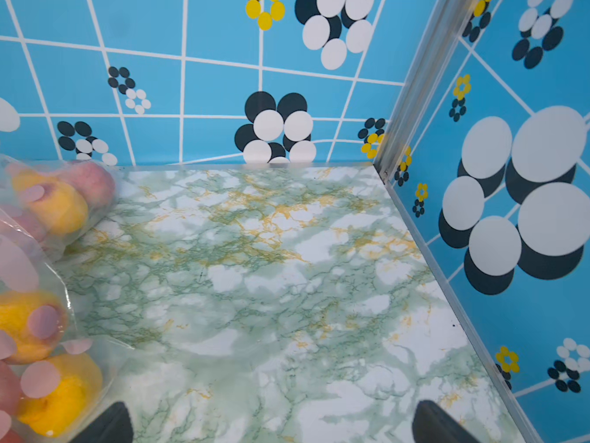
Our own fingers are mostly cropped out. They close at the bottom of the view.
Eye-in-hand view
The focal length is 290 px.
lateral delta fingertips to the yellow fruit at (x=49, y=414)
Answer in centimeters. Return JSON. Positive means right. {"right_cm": -18.0}
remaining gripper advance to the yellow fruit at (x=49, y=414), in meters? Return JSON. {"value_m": 0.096}
